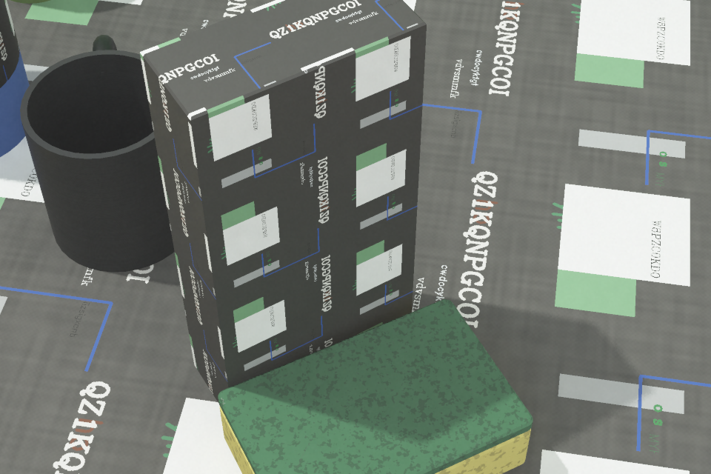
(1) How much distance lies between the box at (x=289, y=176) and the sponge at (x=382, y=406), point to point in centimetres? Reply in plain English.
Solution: Straight-line distance, the box at (x=289, y=176) to the sponge at (x=382, y=406): 11.4 cm.
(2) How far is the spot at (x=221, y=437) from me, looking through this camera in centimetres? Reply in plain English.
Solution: The depth at the spot at (x=221, y=437) is 54.0 cm.
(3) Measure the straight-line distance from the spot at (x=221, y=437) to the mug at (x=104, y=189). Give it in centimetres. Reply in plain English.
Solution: The spot at (x=221, y=437) and the mug at (x=104, y=189) sit about 12.0 cm from each other.
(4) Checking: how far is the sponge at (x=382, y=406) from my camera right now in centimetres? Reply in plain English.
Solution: The picture puts the sponge at (x=382, y=406) at a depth of 51.1 cm.
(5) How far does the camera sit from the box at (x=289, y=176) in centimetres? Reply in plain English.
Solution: From the viewpoint of this photo, the box at (x=289, y=176) is 44.8 cm away.
